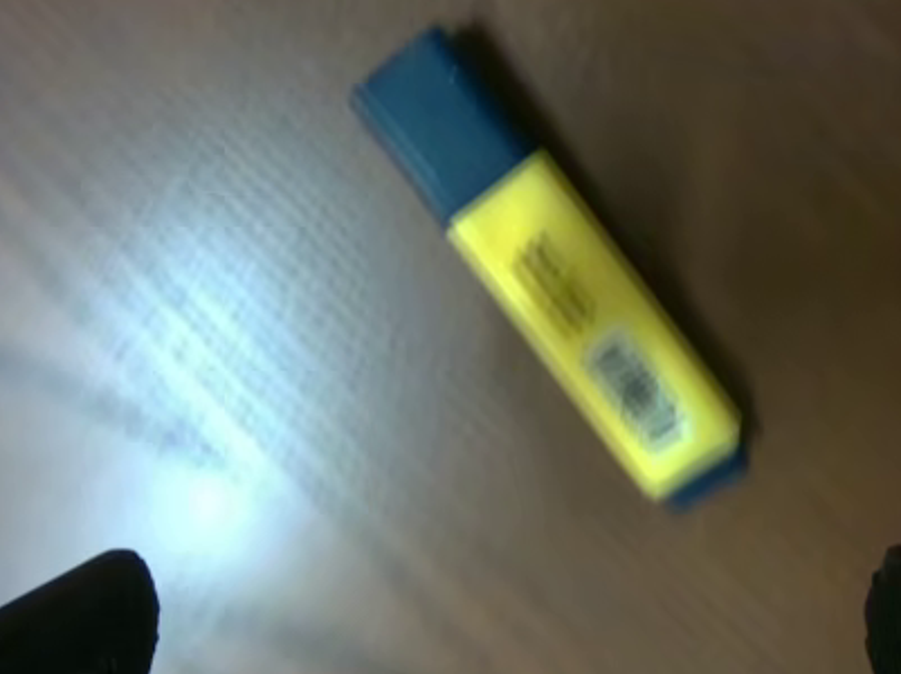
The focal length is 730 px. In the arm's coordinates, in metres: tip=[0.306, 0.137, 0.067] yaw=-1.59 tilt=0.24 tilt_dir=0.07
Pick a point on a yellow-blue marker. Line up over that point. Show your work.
Yellow-blue marker: at (529, 239)
Where the gripper would land: (514, 422)
Error right in the image ~ 0.003 m
Error up in the image ~ 0.044 m
Image right, in the arm's axes = (cos(yaw), sin(yaw)) = (cos(-1.59), sin(-1.59)) = (-0.019, -1.000)
Image up, in the arm's axes = (-sin(yaw), cos(yaw)) = (1.000, -0.019)
Move = error right * image right + error up * image up = 0.003 * (-0.019, -1.000) + 0.044 * (1.000, -0.019) = (0.044, -0.004) m
New position = tip + move = (0.306, 0.137) + (0.044, -0.004) = (0.350, 0.133) m
Length of the move = sqrt(0.044**2 + (-0.004)**2) = 0.044 m
Lined up before the move (within 0.02 m)? 0.044 >= 0.02, so no
